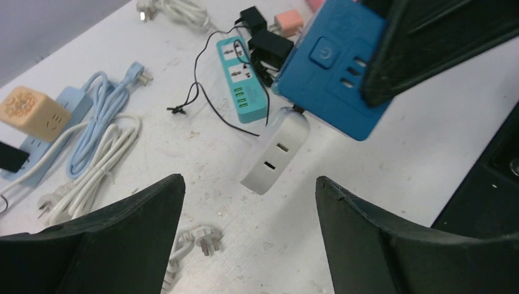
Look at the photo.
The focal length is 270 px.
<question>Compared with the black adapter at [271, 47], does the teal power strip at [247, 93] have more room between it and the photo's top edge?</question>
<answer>yes</answer>
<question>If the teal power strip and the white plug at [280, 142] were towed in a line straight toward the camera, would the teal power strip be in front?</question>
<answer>no</answer>
